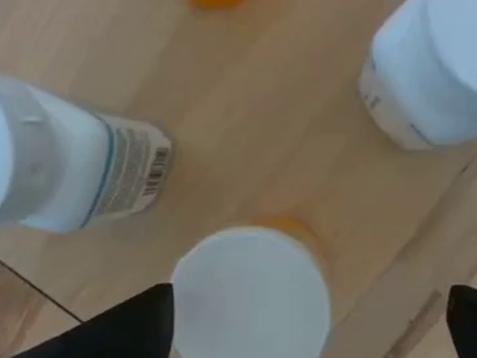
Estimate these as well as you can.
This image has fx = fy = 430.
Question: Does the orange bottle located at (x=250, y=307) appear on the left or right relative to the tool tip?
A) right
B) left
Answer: B

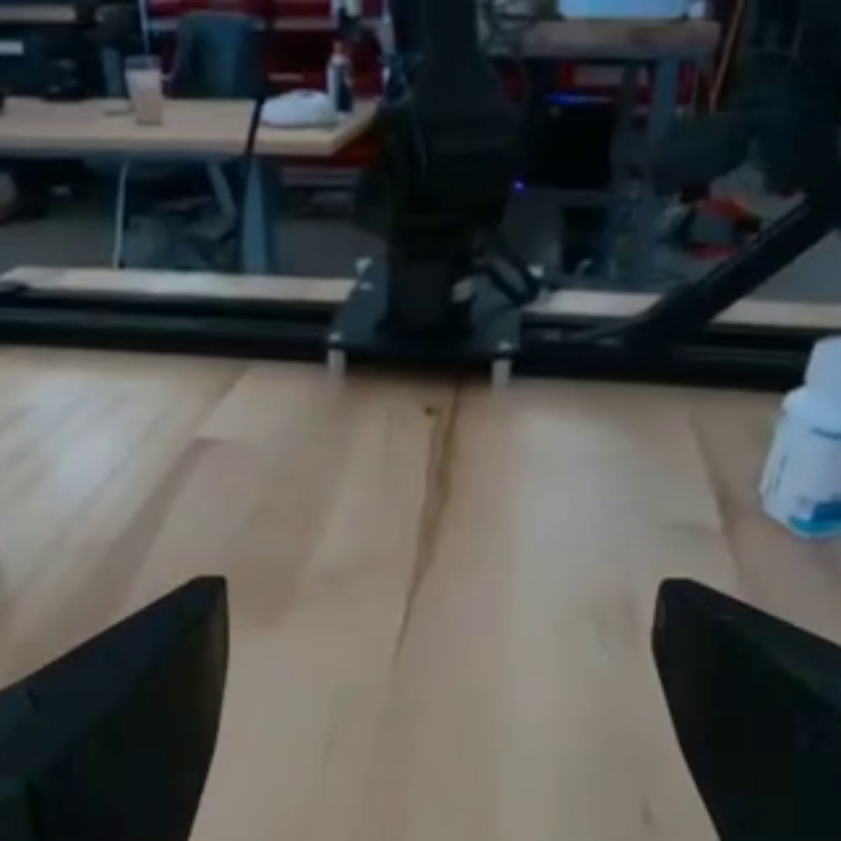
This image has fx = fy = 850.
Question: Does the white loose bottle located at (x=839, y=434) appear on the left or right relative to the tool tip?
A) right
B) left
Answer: A

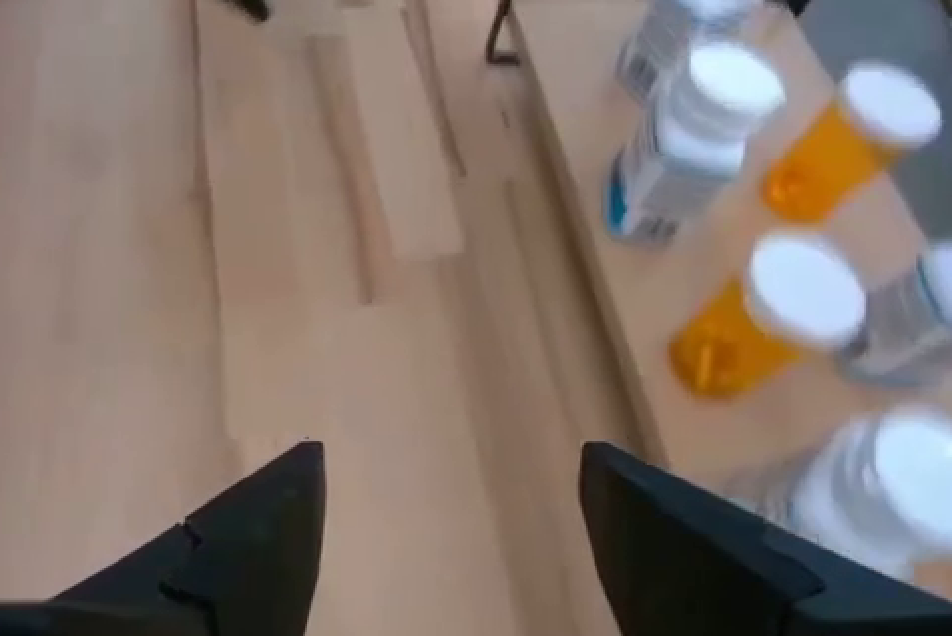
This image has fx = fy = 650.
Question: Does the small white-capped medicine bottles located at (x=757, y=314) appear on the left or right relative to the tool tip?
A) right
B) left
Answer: A

